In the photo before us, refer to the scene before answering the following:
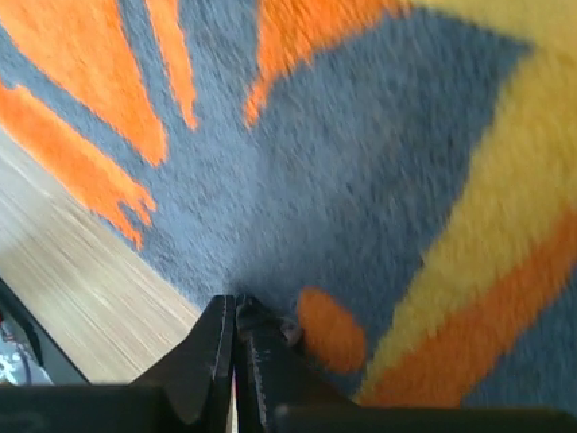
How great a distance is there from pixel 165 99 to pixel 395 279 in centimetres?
7.0

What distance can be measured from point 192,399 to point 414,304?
0.152 feet

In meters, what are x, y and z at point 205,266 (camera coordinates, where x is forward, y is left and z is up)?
(0.154, 0.024, -0.015)

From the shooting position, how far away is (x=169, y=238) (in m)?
0.16

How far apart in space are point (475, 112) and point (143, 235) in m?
0.13

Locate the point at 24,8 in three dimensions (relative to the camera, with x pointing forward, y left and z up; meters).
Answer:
(0.160, 0.082, 0.065)

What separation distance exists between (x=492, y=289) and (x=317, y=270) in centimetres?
4.0

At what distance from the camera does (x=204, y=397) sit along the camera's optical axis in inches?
2.94

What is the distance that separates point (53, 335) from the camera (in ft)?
1.39

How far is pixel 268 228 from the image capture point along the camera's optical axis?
0.12m

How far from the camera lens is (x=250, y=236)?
0.424ft

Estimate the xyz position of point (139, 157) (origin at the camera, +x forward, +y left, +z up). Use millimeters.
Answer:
(152, 43, 17)

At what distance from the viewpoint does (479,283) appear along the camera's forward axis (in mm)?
88

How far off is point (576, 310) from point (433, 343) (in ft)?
0.09

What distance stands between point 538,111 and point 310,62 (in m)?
0.04

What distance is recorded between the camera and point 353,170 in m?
0.10

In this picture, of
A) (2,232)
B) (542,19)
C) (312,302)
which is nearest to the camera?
(542,19)

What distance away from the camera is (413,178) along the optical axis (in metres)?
0.09

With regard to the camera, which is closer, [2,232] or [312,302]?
[312,302]

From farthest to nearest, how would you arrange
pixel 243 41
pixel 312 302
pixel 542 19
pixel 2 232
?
pixel 2 232 → pixel 312 302 → pixel 243 41 → pixel 542 19

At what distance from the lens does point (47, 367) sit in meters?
0.50

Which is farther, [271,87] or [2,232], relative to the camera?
[2,232]

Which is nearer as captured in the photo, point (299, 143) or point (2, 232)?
point (299, 143)
